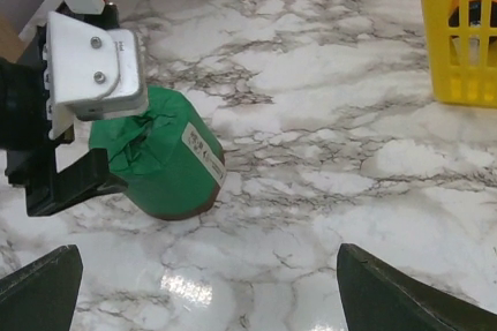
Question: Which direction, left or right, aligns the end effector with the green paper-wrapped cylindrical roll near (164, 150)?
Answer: left

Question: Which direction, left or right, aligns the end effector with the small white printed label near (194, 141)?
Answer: left

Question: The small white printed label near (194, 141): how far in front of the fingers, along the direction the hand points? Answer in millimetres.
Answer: 244 millimetres

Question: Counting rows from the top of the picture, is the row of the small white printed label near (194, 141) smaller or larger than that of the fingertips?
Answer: smaller

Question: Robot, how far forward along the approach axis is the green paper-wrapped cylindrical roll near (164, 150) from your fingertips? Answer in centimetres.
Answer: 22.4 centimetres

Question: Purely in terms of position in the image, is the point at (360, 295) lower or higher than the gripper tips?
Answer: lower

